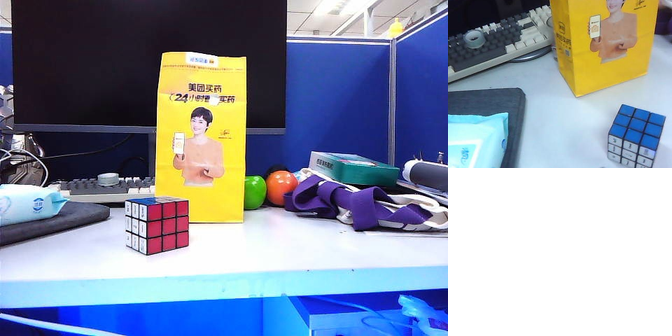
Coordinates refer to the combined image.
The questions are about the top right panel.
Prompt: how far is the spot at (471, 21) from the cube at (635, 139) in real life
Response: About 0.518 m.

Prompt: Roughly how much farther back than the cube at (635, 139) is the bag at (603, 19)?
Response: Something like 0.065 m.

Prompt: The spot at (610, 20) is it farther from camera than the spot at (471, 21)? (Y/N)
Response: N.

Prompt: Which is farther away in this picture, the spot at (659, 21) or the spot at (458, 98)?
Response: The spot at (659, 21), I'd say.

